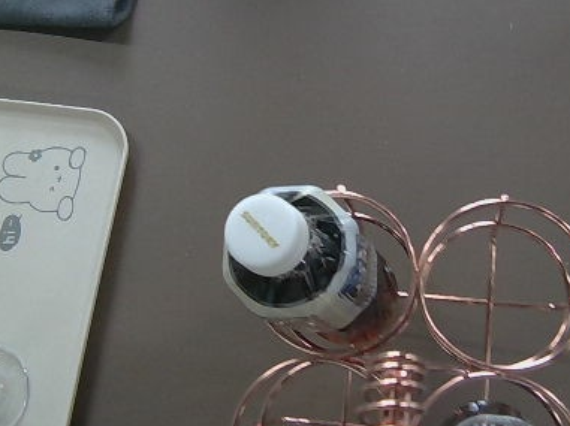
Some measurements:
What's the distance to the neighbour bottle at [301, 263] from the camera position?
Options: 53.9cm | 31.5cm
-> 31.5cm
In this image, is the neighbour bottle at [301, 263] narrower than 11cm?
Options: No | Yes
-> Yes
